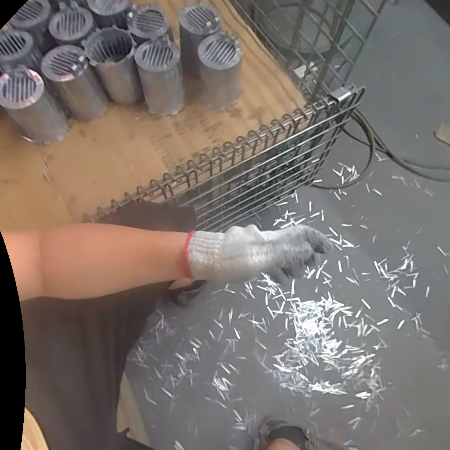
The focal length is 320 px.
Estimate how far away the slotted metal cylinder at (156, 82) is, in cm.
66.6
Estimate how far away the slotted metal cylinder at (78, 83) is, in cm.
63.9
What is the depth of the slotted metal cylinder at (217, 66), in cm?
68.5
